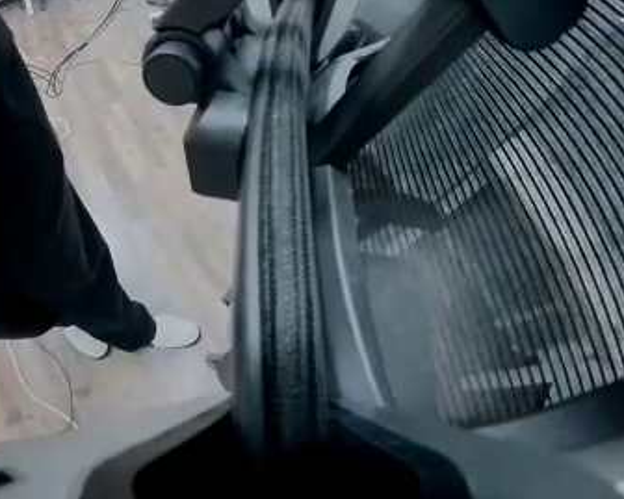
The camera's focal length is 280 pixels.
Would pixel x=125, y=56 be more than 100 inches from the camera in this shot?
No

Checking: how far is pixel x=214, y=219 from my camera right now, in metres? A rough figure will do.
Around 1.17 metres.

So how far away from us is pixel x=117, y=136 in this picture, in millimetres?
Its depth is about 1162 millimetres.

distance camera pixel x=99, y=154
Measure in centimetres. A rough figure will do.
109 centimetres or so.

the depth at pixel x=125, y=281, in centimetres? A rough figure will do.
The camera is 94 centimetres from pixel x=125, y=281.

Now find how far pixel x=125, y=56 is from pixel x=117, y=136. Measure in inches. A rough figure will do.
Close to 31 inches.

